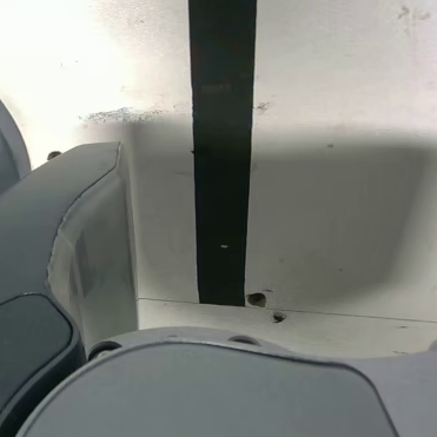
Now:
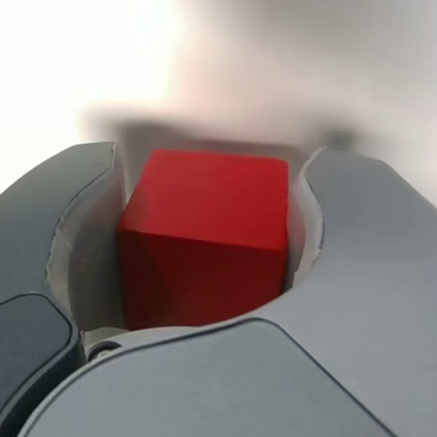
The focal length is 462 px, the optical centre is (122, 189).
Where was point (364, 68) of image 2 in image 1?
out of view
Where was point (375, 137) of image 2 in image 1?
out of view
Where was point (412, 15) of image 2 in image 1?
out of view
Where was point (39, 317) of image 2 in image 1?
on the gripper
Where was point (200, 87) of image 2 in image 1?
out of view
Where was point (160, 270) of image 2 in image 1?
out of view
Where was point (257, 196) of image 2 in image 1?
out of view
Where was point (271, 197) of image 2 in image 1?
out of view
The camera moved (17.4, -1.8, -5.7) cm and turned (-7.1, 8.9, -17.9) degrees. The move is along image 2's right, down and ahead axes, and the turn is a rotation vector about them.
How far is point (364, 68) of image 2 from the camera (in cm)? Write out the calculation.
In image 1: out of view, so can't triangulate
Depth by eye ≈ 12.9 cm
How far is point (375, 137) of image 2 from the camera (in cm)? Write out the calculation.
In image 1: out of view, so can't triangulate
Depth by eye ≈ 13.9 cm
